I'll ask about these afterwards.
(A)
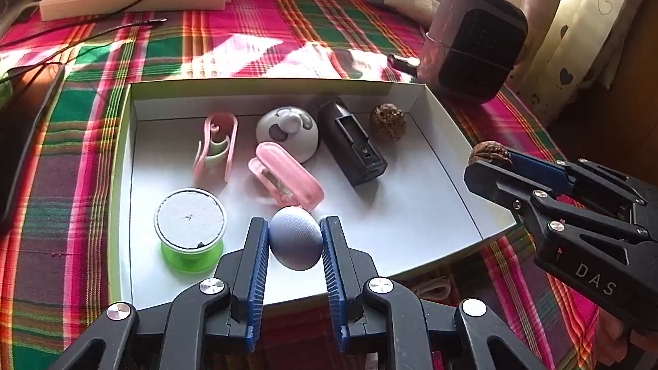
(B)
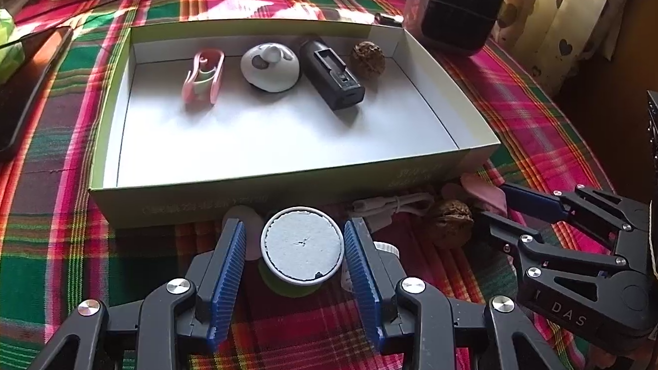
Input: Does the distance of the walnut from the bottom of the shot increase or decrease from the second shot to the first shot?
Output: Decrease
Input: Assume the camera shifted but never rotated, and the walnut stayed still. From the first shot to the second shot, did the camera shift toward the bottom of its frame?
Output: Yes
